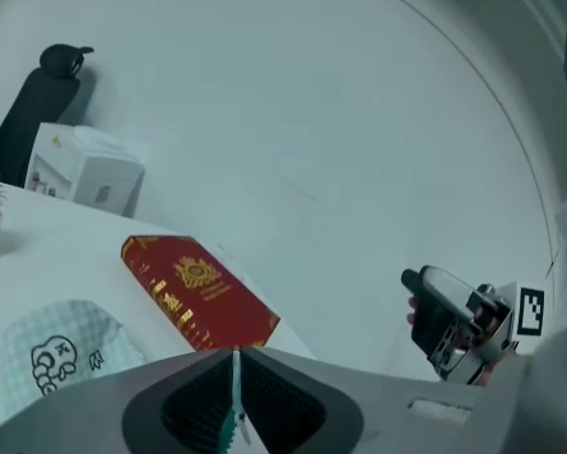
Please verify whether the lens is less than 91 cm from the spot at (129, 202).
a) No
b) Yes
b)
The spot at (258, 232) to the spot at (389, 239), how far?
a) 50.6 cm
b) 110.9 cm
a)
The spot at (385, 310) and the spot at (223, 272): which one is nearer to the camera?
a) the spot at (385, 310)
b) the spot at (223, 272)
b)
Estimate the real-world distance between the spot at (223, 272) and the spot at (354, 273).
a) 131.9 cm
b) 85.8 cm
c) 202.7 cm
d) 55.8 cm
d)
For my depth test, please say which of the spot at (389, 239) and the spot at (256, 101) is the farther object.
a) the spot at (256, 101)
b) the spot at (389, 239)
b)
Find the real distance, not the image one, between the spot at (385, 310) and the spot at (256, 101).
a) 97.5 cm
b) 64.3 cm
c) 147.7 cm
a)
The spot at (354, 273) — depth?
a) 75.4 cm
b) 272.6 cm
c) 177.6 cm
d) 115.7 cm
a)
